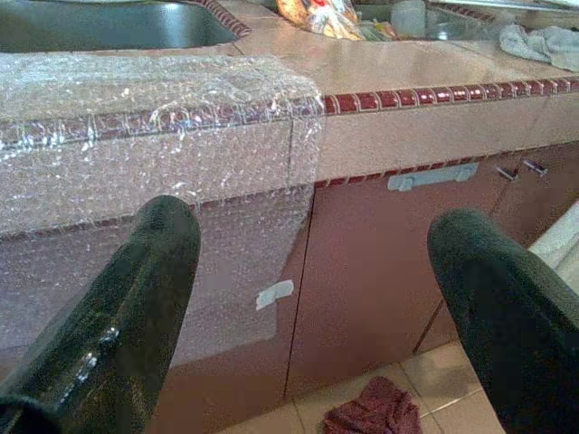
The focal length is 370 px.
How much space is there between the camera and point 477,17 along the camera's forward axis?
66.8 centimetres

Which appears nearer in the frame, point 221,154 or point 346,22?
point 221,154

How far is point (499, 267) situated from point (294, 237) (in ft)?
1.067

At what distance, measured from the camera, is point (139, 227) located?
86 millimetres

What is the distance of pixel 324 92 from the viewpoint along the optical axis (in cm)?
31.1

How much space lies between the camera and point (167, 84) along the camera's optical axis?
0.961 feet

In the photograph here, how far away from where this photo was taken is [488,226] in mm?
90

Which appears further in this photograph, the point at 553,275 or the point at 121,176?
the point at 121,176

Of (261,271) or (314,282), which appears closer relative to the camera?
(261,271)

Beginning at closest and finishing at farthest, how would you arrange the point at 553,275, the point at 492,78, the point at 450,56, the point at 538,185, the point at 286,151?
the point at 553,275
the point at 286,151
the point at 492,78
the point at 450,56
the point at 538,185

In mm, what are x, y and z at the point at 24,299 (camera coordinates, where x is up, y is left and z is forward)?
(-74, 236, 325)

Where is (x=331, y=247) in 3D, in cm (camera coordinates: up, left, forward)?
(-4.1, -5.5, 49.4)

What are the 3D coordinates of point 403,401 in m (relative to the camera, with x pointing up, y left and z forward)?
(-0.416, -0.253, 0.818)

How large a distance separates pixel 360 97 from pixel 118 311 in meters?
0.286

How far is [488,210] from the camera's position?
577mm

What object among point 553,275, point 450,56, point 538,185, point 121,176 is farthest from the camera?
point 538,185

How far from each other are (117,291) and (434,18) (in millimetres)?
845

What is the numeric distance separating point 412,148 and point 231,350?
1.359ft

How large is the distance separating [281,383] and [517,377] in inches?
29.64

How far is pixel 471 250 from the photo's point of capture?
0.269ft

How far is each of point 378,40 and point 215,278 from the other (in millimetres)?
402

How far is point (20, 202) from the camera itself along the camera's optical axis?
0.806ft

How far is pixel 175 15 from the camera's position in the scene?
2.026 feet
